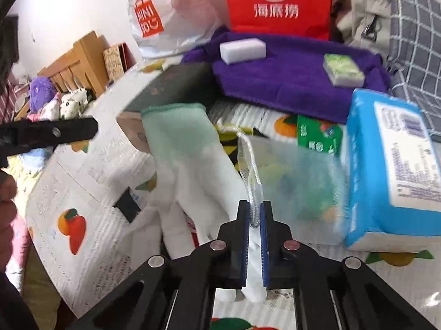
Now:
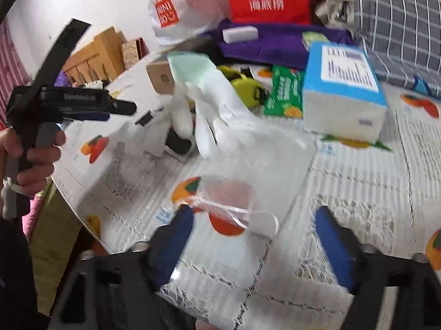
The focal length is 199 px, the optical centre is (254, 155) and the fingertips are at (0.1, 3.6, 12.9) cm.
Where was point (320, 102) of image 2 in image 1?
[382, 238]
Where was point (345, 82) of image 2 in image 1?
[417, 206]
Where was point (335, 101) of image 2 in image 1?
[401, 237]
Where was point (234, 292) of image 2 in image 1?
out of view
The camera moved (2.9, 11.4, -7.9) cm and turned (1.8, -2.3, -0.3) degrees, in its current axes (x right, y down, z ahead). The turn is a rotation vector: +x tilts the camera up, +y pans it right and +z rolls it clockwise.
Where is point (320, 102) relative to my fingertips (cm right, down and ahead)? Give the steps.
Match in image 1: (382, 238)
Lens distortion: too large to triangulate
Depth by eye ~ 18.2 cm
Right of the camera ~ 6.4 cm
Down from the camera ~ -5.2 cm
Offset = (right, down, depth) - fingertips = (6.4, -5.2, 18.2) - (0.1, 3.6, 12.9) = (6.3, -8.8, 5.3) cm
If I closed now, would that point be between the fingertips? no
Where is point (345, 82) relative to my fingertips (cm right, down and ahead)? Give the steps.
Match in image 1: (417, 206)
Lens distortion: too large to triangulate
Depth by eye ~ 17.8 cm
Right of the camera ~ 9.3 cm
Down from the camera ~ -7.5 cm
Offset = (right, down, depth) - fingertips = (9.3, -7.5, 17.8) - (0.1, 3.6, 12.9) = (9.2, -11.1, 4.9) cm
If I closed now, would that point be between the fingertips? no
